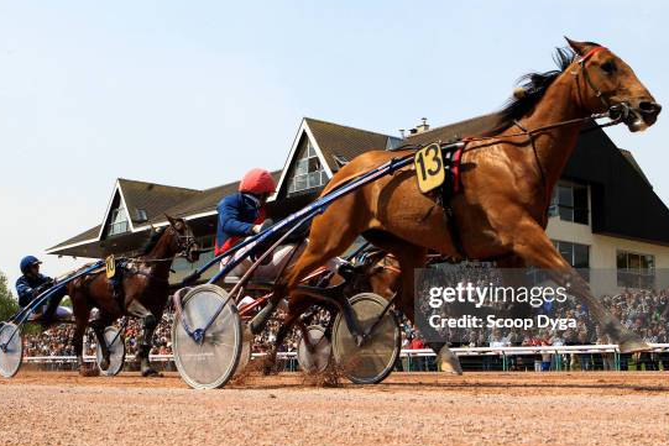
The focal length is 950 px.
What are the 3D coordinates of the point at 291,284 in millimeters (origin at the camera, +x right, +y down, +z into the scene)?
(-405, 579, 8882)

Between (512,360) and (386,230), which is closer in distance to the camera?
(386,230)

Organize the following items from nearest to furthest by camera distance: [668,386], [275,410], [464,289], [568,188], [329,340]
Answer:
[275,410] → [668,386] → [329,340] → [464,289] → [568,188]

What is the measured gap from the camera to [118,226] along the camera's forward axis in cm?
5237

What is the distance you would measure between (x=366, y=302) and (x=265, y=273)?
1.03 metres

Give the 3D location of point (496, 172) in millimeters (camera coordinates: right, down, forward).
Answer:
(1305, -409, 7624)

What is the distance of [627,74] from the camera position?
747cm

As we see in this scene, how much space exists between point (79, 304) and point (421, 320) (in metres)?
6.16

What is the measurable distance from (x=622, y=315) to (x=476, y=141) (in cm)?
923

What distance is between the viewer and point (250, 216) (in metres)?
9.76

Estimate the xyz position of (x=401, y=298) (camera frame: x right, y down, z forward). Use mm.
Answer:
(632, 714, 8963)

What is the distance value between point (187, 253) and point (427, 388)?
23.0 ft

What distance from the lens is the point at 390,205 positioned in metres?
8.31

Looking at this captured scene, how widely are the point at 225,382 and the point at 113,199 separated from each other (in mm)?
46067

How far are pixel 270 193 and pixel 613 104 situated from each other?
3.85 m

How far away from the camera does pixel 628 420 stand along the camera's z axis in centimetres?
465

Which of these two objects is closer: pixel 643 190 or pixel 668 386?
pixel 668 386

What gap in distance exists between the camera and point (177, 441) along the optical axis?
159 inches

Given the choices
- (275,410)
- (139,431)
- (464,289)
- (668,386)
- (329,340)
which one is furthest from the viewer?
(464,289)

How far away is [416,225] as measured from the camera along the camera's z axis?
8117 mm

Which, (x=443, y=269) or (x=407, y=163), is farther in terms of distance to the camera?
(x=443, y=269)

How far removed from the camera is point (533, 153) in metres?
7.60

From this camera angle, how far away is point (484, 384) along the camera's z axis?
8713 mm
